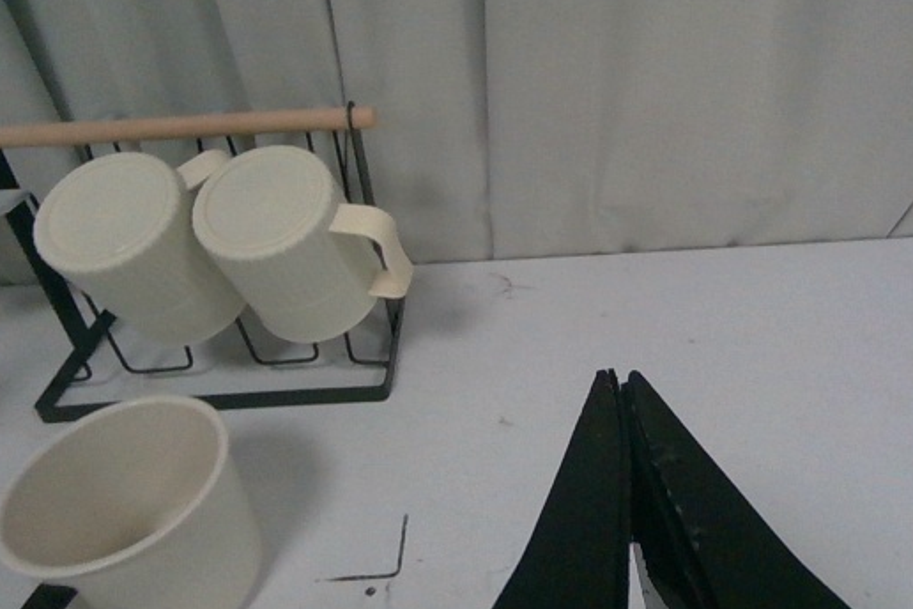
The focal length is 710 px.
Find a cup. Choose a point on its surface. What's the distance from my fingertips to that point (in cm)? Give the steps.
Where the fingertips would meet: pixel (588, 384), depth ≈ 10.0 cm
Cup: pixel (275, 222), depth ≈ 36.5 cm
Forward = object depth - fingertip depth = 36.5 - 10.0 = 26.5 cm
Right of the fingertips ≈ -14.2 cm
Down from the fingertips ≈ -2.5 cm
Distance = sqrt(forward^2 + right^2 + down^2) = sqrt(26.5^2 + (-14.2)^2 + (-2.5)^2) = 30.2 cm
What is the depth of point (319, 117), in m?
0.428
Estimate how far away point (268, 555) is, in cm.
36.7
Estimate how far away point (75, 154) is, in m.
0.454
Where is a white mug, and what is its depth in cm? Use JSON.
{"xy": [114, 222], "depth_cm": 35.9}
